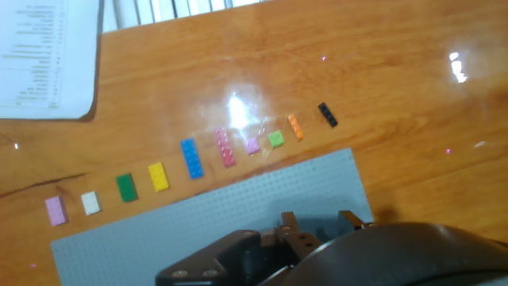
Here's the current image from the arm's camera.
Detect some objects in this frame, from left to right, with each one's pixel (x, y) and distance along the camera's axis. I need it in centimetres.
- white paper sheet: [48, 48], 44.6 cm
- pink lego brick: [57, 213], 43.4 cm
- white lego brick: [90, 201], 43.4 cm
- green lego brick: [125, 183], 43.6 cm
- gray lego baseplate: [131, 251], 43.7 cm
- yellow lego brick: [156, 171], 43.6 cm
- blue lego brick: [187, 145], 43.9 cm
- pink lego brick: [223, 142], 44.6 cm
- pink lego brick: [252, 144], 44.3 cm
- green lego brick: [276, 139], 44.6 cm
- yellow lego brick: [291, 118], 44.7 cm

